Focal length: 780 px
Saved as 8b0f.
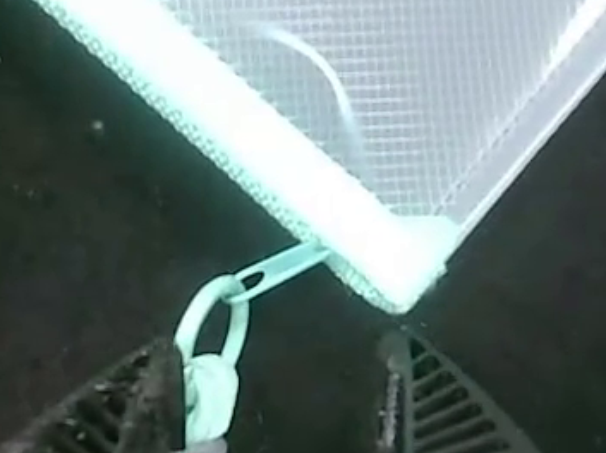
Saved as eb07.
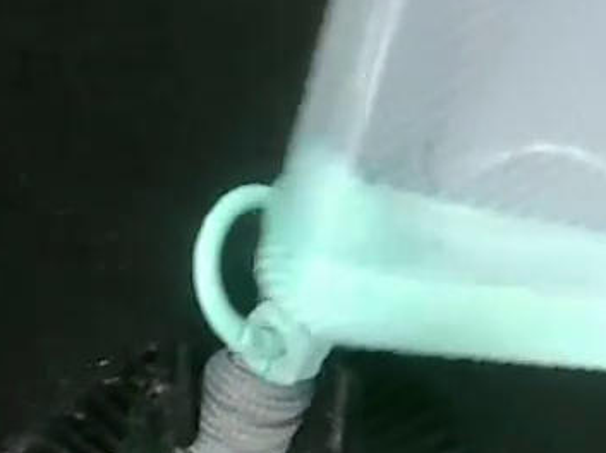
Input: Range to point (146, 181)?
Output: 11.1 centimeters
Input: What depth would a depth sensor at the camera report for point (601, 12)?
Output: 10.5 centimeters
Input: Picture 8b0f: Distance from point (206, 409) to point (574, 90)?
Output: 9.3 centimeters
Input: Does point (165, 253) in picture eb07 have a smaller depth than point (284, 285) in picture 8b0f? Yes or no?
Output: yes
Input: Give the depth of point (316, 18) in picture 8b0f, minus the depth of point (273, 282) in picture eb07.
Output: 3.8 centimeters
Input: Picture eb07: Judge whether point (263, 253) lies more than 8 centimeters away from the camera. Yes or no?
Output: yes
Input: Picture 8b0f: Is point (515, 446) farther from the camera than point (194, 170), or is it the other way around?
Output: point (194, 170)
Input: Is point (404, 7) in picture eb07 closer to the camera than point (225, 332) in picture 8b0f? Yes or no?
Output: yes
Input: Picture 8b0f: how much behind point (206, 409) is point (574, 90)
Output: 2.8 centimeters
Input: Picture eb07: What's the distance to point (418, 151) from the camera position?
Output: 11.2 centimeters
